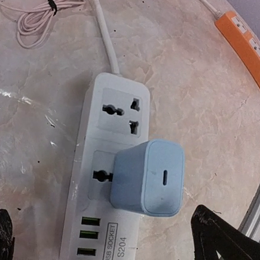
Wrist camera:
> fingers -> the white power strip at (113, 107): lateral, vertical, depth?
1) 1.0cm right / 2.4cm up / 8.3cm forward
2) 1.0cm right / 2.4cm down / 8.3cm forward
1) 1.0cm right / 2.4cm up / 8.3cm forward
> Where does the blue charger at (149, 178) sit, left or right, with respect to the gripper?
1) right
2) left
1) right
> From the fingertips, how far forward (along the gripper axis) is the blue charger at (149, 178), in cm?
1.6cm
